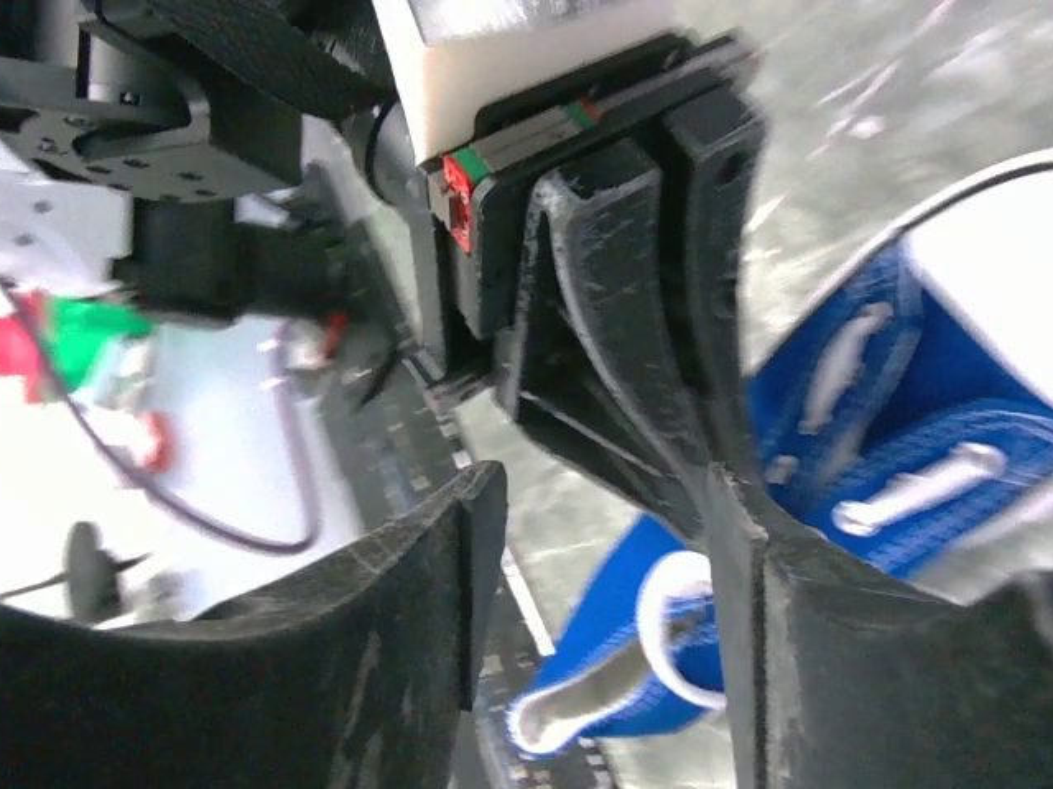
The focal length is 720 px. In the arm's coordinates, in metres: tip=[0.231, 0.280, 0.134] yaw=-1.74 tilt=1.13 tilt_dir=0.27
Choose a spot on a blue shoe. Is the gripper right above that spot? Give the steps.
Blue shoe: pixel (991, 365)
Spot straight below the gripper: (682, 478)
Gap right in the image ~ 0.053 m
Gap up in the image ~ 0.027 m
Image right, in the arm's axes = (cos(yaw), sin(yaw)) = (cos(-1.74), sin(-1.74)) = (-0.168, -0.986)
Image up, in the arm's axes = (-sin(yaw), cos(yaw)) = (0.986, -0.168)
Move = gap right * image right + gap up * image up = 0.053 * (-0.168, -0.986) + 0.027 * (0.986, -0.168) = (0.018, -0.057) m
Target = tip + move = (0.231, 0.280) + (0.018, -0.057) = (0.249, 0.223) m
Distance to move = sqrt(0.018**2 + (-0.057)**2) = 0.060 m
Lined up (within 0.02 m)? 0.060 >= 0.02, so no
